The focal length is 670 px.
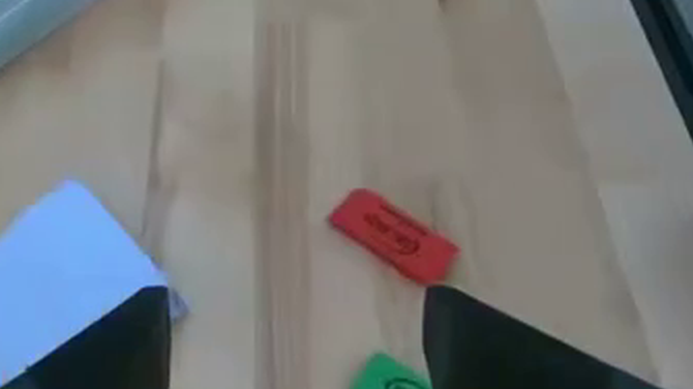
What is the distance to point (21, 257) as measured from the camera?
25.0cm

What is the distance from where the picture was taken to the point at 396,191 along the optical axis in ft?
0.94

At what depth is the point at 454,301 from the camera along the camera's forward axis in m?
0.10

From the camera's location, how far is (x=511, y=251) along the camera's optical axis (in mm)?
271

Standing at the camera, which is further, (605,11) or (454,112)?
(605,11)

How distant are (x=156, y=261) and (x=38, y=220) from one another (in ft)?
0.17

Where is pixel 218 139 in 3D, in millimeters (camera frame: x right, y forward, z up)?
(-58, 298, 25)

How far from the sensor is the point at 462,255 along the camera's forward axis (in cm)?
27.0

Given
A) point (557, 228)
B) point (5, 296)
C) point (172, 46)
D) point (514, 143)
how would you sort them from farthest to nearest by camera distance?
point (172, 46)
point (514, 143)
point (557, 228)
point (5, 296)

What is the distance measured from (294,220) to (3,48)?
0.17m

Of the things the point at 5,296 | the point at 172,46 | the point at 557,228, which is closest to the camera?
the point at 5,296

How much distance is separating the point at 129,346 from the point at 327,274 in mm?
184

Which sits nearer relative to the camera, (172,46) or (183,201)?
(183,201)

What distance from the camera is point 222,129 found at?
0.987 ft

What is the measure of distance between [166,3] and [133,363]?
0.30m

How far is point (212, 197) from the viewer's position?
28.1cm

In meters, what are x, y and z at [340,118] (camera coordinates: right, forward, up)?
(-0.004, 0.306, 0.034)

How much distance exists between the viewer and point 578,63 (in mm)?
328

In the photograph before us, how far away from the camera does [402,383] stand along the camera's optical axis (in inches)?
9.24

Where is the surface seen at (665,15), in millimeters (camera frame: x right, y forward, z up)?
(149, 346, 85)

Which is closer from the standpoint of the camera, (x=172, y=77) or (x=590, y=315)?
(x=590, y=315)

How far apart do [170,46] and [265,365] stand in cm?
17.2

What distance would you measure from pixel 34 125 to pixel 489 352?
274 millimetres
